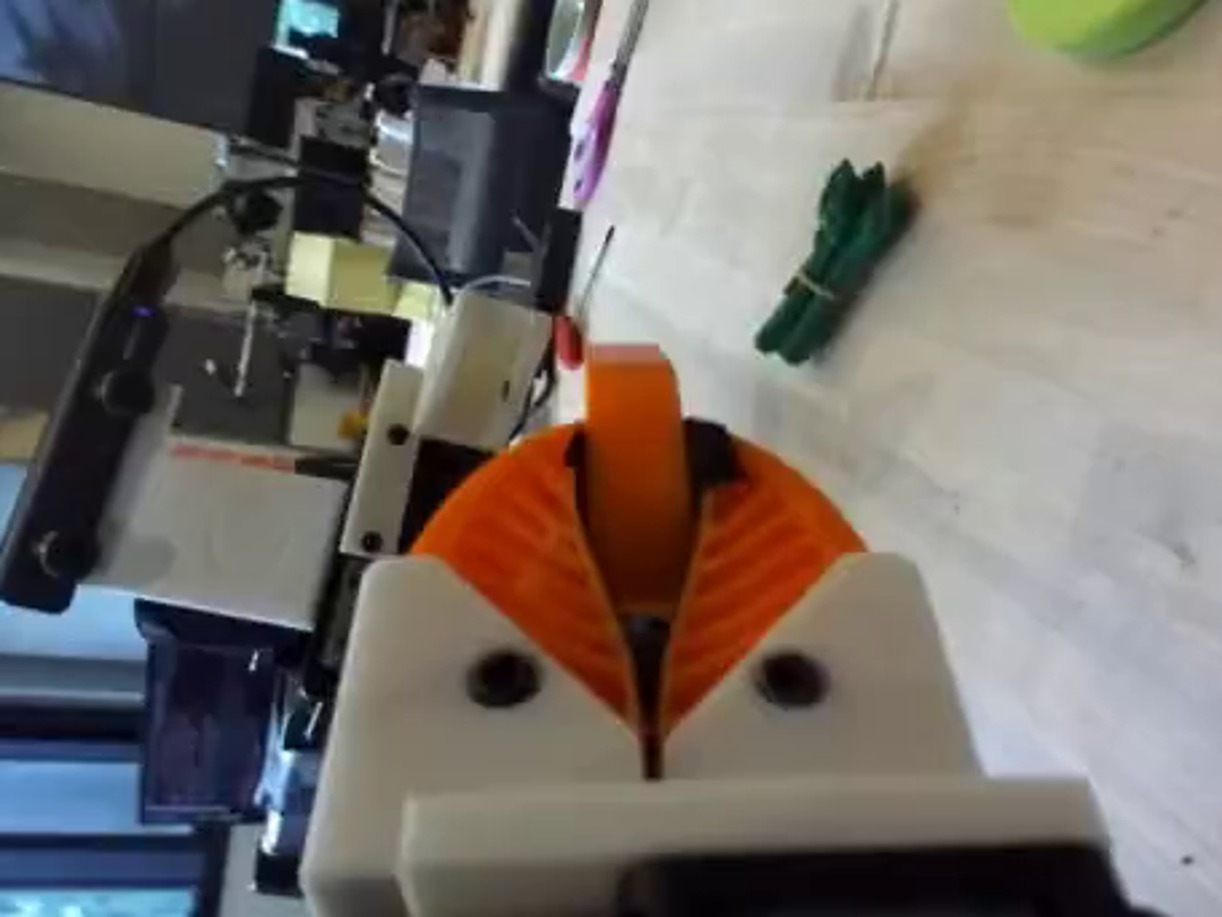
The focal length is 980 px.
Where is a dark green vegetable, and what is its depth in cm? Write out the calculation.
Pixel: (834, 258)
Edge pixels: (794, 364), (883, 166)
Size in pixels = √((883 - 794)² + (364 - 166)²) = 217 px
True size ≈ 9.2 cm
Depth = focal length × true size / size in pixels = 980 × 9.2 / 217 = 41.5 cm
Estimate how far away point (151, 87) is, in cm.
487.8
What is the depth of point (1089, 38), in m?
0.297
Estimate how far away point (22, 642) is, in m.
3.489
